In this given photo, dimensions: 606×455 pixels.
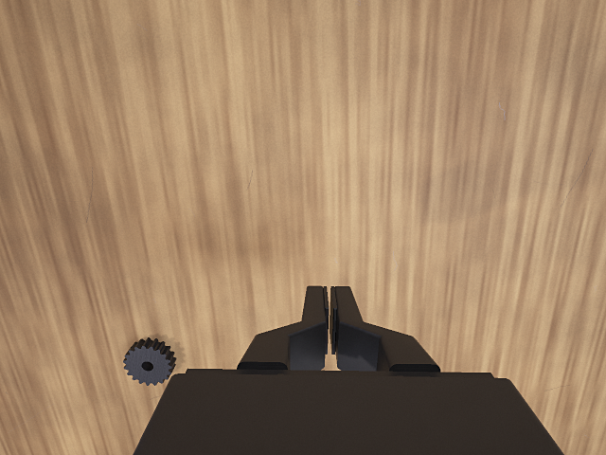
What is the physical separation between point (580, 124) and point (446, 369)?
6.58 inches

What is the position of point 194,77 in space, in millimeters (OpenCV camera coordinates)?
(-56, -77, 189)

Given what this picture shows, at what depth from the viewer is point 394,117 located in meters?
0.19

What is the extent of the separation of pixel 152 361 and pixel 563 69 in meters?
0.29

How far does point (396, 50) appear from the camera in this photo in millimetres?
183

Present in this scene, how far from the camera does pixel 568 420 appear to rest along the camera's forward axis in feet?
0.85

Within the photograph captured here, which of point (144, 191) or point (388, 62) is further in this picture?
point (144, 191)

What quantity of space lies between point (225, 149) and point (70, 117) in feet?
0.28

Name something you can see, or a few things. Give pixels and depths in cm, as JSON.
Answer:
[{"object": "gear", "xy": [150, 361], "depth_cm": 23.8}]

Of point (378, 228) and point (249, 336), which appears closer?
point (378, 228)

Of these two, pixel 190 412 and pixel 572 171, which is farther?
pixel 572 171

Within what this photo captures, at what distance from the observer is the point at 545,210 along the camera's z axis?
210 millimetres

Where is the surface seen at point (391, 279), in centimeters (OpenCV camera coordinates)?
(5.5, 3.2, 22.5)

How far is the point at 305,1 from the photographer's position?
6.96 inches

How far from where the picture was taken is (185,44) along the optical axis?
0.18 m

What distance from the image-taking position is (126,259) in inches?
8.80

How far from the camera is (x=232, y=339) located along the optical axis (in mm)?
242

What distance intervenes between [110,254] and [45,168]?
5.9 centimetres
